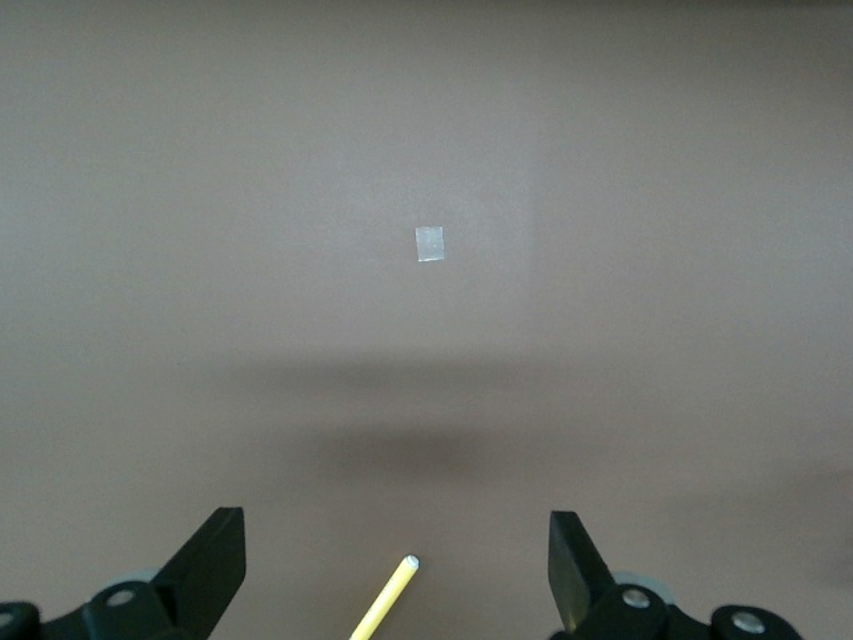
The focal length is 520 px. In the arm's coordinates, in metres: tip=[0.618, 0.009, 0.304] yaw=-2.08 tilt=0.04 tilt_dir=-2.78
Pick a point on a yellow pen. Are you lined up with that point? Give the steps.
Yellow pen: pixel (392, 590)
Going straight down, the gripper lands at: (409, 356)
Gap right in the picture: about -0.021 m
Gap up in the picture: about -0.216 m
Picture right, in the arm's axes = (cos(yaw), sin(yaw)) = (cos(-2.08), sin(-2.08)) = (-0.487, -0.873)
Picture up, in the arm's axes = (-sin(yaw), cos(yaw)) = (0.873, -0.487)
Move = gap right * picture right + gap up * picture up = -0.021 * (-0.487, -0.873) + (-0.216) * (0.873, -0.487) = (-0.178, 0.124) m
New position = tip + move = (0.618, 0.009) + (-0.178, 0.124) = (0.440, 0.133) m
Length of the move = sqrt((-0.178)^2 + 0.124^2) = 0.217 m
Lined up (within 0.02 m)? 0.217 >= 0.02, so no
